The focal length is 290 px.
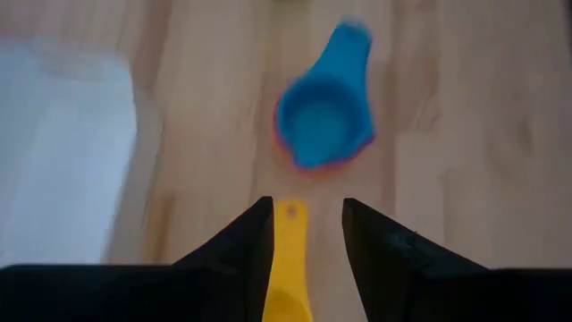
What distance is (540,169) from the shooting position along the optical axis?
296mm

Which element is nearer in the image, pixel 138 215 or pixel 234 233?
pixel 234 233

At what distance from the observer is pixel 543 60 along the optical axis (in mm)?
321

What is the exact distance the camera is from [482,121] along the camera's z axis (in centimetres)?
30.5

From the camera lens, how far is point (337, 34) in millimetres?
261

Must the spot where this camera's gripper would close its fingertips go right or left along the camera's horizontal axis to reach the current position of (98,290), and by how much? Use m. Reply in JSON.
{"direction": "left", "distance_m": 0.033}

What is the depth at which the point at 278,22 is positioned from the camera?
0.324 meters

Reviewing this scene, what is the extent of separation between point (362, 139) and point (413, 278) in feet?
0.593

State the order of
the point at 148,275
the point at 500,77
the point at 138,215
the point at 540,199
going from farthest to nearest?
1. the point at 500,77
2. the point at 540,199
3. the point at 138,215
4. the point at 148,275

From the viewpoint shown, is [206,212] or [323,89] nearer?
[323,89]

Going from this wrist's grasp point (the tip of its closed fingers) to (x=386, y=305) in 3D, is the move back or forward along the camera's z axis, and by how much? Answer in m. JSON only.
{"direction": "back", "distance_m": 0.036}

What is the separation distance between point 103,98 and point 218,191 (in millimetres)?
141

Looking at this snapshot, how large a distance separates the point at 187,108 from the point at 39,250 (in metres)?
0.186

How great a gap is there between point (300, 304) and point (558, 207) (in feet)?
0.904

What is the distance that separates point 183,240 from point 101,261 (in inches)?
2.79

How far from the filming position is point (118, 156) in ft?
0.923

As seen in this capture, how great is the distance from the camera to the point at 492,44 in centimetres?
32.5

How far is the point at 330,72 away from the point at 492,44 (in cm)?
22.4

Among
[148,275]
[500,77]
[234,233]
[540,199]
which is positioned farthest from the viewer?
[500,77]

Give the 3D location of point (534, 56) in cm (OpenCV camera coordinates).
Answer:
(27.8, -12.1, 32.2)

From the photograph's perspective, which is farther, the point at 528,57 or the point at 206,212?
the point at 528,57

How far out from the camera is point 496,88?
1.030 feet

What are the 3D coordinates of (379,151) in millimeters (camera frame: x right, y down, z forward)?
(93, -12, 294)

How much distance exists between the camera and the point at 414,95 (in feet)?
1.015

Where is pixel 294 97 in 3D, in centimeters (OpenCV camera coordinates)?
(0.5, -5.4, 24.0)

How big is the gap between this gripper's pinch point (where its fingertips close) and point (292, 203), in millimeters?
150

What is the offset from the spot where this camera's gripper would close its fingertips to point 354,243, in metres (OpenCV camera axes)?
(0.011, 0.007, -0.016)
